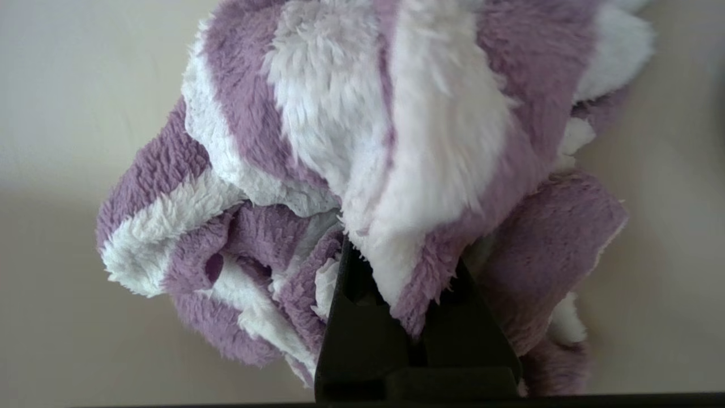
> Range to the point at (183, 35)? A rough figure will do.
approximately 14cm
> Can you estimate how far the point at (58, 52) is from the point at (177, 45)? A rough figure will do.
approximately 5cm
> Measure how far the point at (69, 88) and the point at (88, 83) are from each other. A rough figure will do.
approximately 1cm
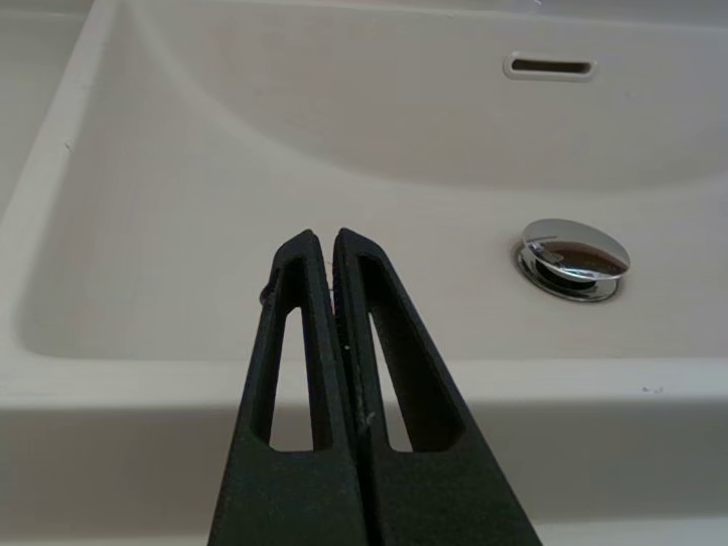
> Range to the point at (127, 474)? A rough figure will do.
approximately 15cm
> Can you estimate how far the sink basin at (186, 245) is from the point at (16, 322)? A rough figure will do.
approximately 18cm
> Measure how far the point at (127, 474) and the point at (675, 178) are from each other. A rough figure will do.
approximately 47cm
